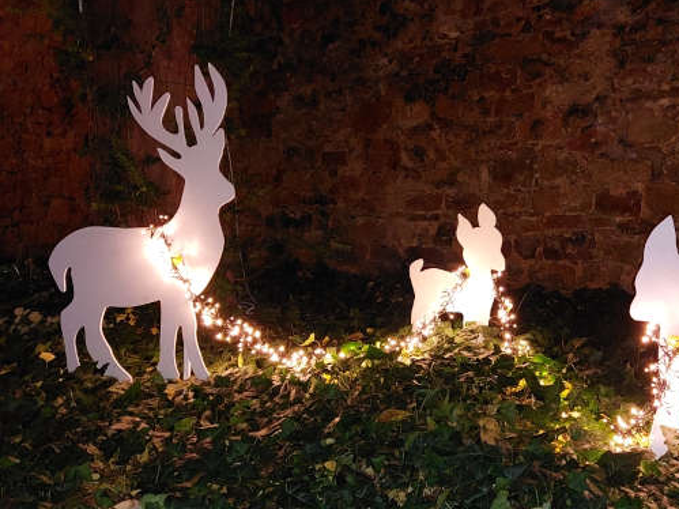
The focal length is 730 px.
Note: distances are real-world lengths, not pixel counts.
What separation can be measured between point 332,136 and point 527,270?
2191 millimetres

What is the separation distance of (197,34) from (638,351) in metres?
3.42

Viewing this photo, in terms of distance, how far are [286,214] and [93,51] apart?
2.61 m

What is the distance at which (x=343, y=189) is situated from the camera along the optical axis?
668 cm

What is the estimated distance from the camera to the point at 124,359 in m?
4.12

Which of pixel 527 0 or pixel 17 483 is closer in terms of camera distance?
pixel 17 483

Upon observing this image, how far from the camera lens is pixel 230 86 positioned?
17.6 ft

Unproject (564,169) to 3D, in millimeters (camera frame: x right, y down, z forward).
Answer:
(1711, -646, 5489)

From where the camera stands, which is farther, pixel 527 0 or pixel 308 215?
pixel 308 215

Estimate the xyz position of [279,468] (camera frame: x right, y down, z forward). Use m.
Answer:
(-0.19, 0.70, 2.39)

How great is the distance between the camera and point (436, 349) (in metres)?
3.75

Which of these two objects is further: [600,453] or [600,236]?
[600,236]

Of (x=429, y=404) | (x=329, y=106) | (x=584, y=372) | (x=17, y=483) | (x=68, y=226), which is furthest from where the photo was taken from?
(x=68, y=226)

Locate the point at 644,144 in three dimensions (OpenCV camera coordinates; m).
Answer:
(2.19, -0.79, 5.14)

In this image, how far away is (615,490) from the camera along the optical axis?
2144 millimetres

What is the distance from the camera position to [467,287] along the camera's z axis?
164 inches

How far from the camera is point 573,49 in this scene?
539 cm

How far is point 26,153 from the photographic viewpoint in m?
8.52

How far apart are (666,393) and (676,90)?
10.2ft

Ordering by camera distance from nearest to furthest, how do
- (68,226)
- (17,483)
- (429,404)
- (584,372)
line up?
(17,483)
(429,404)
(584,372)
(68,226)

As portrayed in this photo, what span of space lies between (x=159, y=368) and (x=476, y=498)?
6.76ft

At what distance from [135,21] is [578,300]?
357 cm

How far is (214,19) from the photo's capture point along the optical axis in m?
5.03
